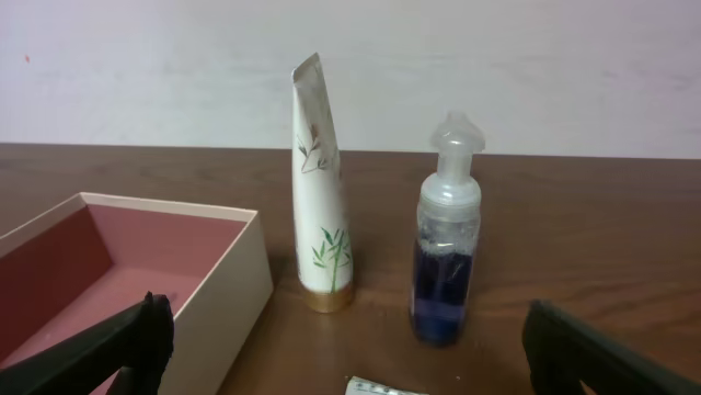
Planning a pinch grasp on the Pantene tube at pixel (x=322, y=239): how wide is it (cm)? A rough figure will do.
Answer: about 3 centimetres
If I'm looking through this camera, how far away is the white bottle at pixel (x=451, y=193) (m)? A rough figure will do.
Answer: about 0.23 metres
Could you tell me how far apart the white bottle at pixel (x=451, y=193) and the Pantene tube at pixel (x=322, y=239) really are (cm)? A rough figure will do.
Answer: about 10 centimetres
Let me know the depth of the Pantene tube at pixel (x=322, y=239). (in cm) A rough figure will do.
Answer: about 27 centimetres
